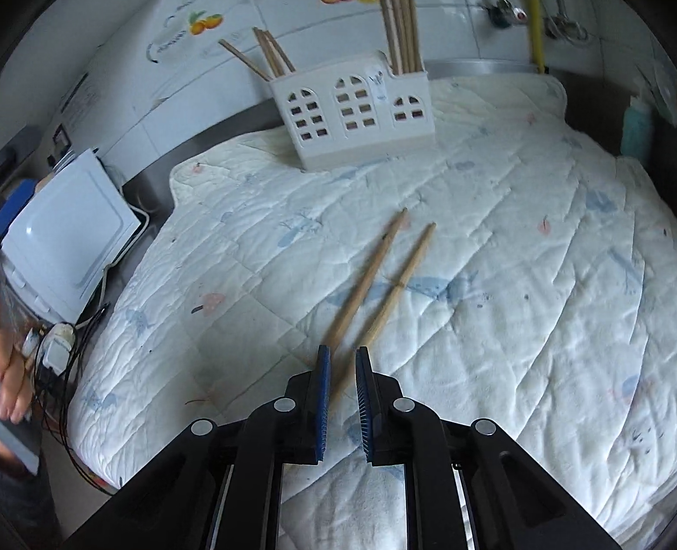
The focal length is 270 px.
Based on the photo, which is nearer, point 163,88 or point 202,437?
point 202,437

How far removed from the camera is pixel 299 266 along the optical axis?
21.9 centimetres

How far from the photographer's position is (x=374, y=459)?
0.062 m

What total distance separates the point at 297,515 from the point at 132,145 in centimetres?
70.3

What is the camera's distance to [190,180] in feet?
1.505

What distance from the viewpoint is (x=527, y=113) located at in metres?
0.315

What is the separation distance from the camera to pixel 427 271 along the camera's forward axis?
0.576ft

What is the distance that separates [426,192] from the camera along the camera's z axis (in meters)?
0.241

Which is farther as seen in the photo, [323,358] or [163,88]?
[163,88]

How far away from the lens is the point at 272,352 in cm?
16.9

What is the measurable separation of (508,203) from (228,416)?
275 millimetres

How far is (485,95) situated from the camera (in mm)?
315

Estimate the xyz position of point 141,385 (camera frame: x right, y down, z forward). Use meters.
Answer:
(-0.178, 0.097, 0.178)

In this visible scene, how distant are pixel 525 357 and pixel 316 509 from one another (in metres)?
0.134

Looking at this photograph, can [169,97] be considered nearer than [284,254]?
No

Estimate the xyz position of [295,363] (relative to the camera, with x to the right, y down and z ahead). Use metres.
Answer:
(-0.027, 0.055, 0.158)

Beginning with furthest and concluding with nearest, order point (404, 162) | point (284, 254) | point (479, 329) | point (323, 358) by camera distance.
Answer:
point (404, 162) > point (284, 254) > point (479, 329) > point (323, 358)

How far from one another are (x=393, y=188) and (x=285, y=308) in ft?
0.535

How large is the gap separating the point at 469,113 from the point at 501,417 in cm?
43.3

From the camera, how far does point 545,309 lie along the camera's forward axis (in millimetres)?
126

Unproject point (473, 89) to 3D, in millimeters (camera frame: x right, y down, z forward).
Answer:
(214, -300, 313)

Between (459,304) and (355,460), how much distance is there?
10.7 cm

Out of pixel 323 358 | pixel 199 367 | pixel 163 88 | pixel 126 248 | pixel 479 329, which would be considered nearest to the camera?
pixel 323 358
